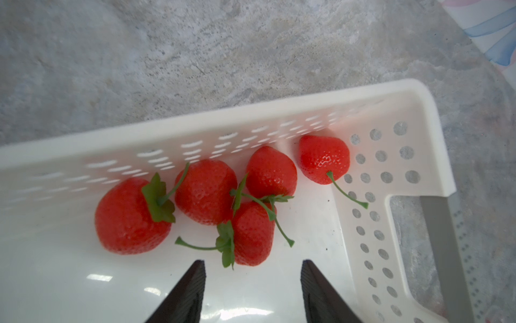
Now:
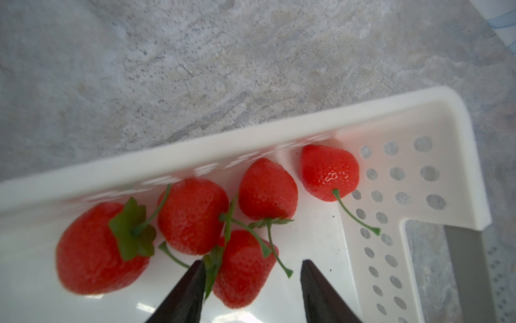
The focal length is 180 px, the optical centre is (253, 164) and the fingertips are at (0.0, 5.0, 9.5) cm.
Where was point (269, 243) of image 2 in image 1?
[274, 215]
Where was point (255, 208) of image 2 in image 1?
[261, 185]
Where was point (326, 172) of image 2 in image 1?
[321, 155]
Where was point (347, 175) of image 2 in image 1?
[339, 158]
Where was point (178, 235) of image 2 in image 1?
[197, 204]
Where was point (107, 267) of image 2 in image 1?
[140, 227]
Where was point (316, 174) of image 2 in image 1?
[312, 157]
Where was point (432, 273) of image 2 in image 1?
[418, 256]
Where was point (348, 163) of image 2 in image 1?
[340, 148]
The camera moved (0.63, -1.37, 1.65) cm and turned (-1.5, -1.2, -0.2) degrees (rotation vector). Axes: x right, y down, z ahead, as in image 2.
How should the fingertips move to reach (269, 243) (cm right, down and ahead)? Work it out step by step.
In image 1: (274, 215)
Lens distortion: small
Without the rotation = (274, 215) rotated by (1.5, 1.2, 0.2) degrees = (278, 210)
Parallax in y = 210 - 243 = -33 px
Pixels from centre = 210 - 164 = 46 px
Depth = (focal length * move down - pixels from centre * move ahead) / parallax = (180 * (-1.37) - 46 * 1.65) / (-33) = (-246.6 - 75.9) / (-33) = -322.5 / (-33) = 9.8 cm
Right of the camera: about 0.9 cm
Down from the camera: about 4.0 cm
Offset = (right, down, depth) - fingertips = (0.9, 4.0, 9.8) - (0.0, 5.0, 9.5) = (0.9, -1.0, 0.3) cm
Between the fingers? maybe
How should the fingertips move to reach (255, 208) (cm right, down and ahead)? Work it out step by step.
In image 1: (261, 185)
Lens distortion: small
Without the rotation = (261, 185) rotated by (1.5, 1.2, 0.2) degrees = (265, 180)
Parallax in y = 180 - 208 = -28 px
Pixels from centre = 180 - 164 = 16 px
Depth = (focal length * move down - pixels from centre * move ahead) / parallax = (180 * (-1.37) - 16 * 1.65) / (-28) = (-246.6 - 26.4) / (-28) = -273 / (-28) = 9.8 cm
Right of the camera: about 0.1 cm
Down from the camera: about 2.2 cm
Offset = (right, down, depth) - fingertips = (0.1, 2.2, 9.8) - (0.0, 5.0, 9.5) = (0.1, -2.8, 0.3) cm
Between the fingers? no
